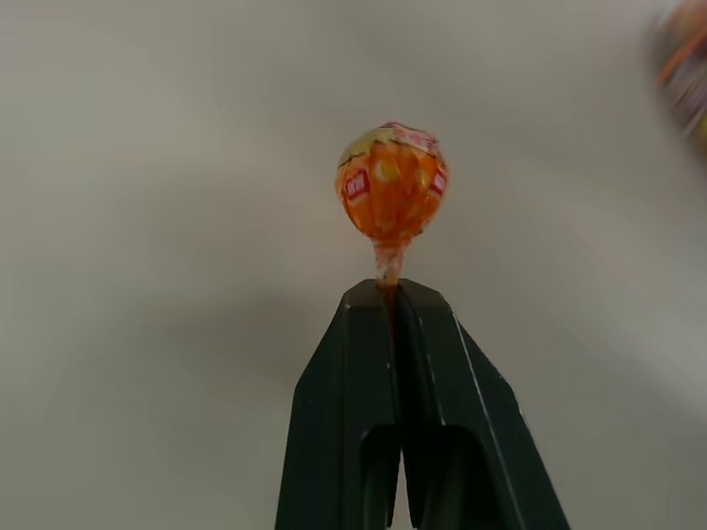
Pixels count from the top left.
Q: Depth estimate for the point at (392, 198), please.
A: 0.090 m
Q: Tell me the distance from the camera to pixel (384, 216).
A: 0.091 m
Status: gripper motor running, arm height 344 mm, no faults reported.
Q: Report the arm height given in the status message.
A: The arm height is 344 mm.
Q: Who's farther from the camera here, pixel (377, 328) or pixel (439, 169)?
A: Pixel (439, 169)
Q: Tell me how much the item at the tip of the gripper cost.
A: Can't tell from the photo.
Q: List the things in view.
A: A dark two-jawed gripper, an orange wrapped lollipop, a blurry multicoloured object at the upper right, and a pale surface.
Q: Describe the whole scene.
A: A dark gripper reaches up from the bottom of the view, holding a lollipop in a shiny orange wrapper by its stick. Behind it is a plain, pale, out-of-focus surface. A blurry, colourful object is partly visible at the upper right edge.
